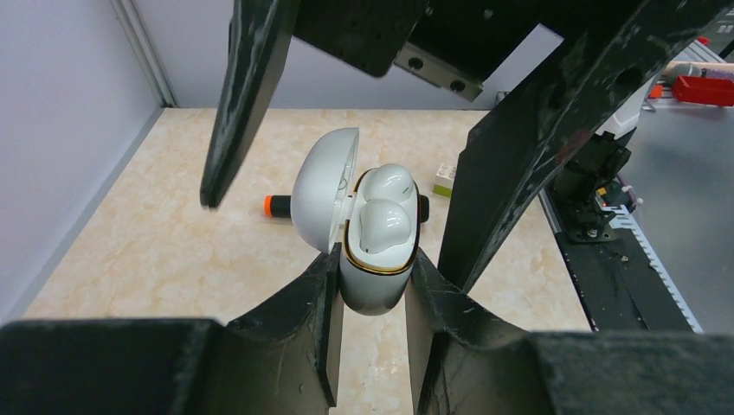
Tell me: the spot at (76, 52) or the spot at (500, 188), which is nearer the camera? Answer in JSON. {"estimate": "spot at (500, 188)"}
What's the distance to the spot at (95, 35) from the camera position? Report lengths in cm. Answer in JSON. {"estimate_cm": 63}
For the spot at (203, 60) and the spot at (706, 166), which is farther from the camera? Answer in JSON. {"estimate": "spot at (203, 60)"}
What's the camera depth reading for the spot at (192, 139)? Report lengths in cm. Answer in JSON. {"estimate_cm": 70}
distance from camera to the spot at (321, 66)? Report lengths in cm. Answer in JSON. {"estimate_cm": 76}
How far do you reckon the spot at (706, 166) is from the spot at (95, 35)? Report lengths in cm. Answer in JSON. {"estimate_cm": 108}
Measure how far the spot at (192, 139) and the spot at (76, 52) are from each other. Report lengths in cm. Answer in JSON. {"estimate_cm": 21}
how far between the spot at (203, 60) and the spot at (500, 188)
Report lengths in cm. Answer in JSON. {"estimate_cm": 81}
